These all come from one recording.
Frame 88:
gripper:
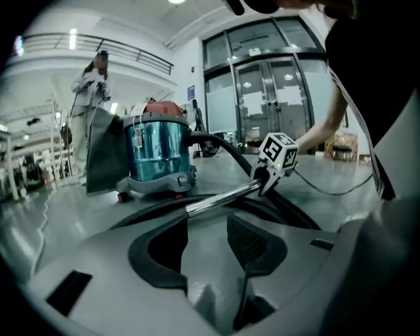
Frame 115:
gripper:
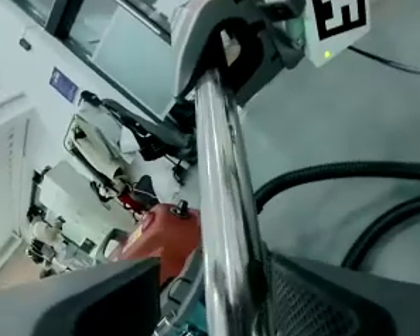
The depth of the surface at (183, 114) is 307 cm.
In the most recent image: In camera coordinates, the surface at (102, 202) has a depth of 288 cm.
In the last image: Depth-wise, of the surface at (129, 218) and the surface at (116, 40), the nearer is the surface at (116, 40).
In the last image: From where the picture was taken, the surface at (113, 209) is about 311 cm away.
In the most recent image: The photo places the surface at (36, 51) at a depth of 218 cm.
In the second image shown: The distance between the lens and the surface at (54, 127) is 286 cm.
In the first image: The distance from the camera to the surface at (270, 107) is 188 cm.
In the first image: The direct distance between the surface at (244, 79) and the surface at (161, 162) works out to 303 cm.
